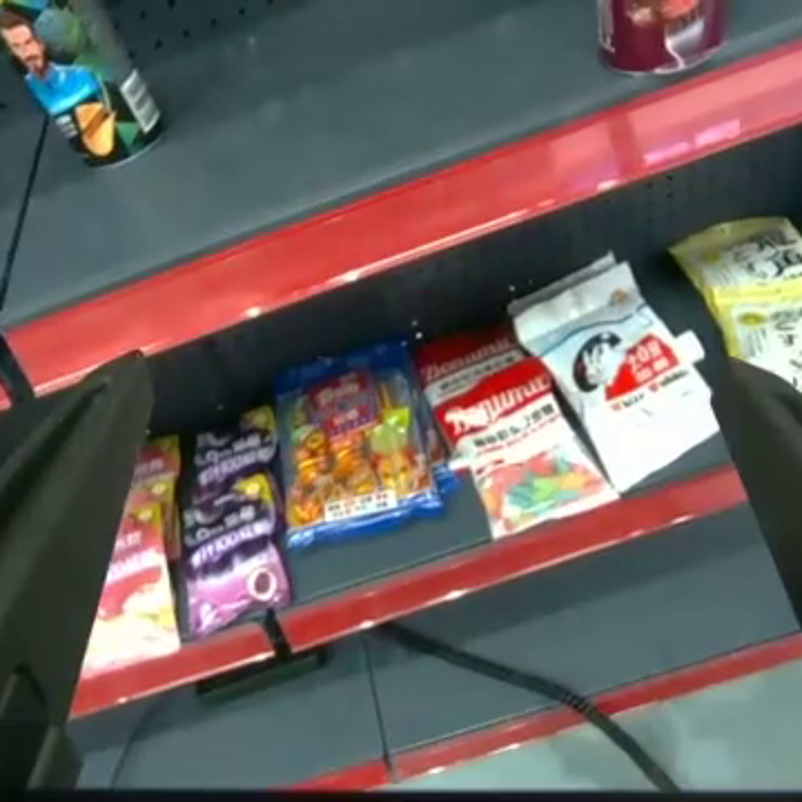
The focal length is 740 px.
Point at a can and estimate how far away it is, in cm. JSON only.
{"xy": [662, 34], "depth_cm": 37.6}
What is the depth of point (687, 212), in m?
0.83
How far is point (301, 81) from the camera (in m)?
0.51
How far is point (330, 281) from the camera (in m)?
0.42
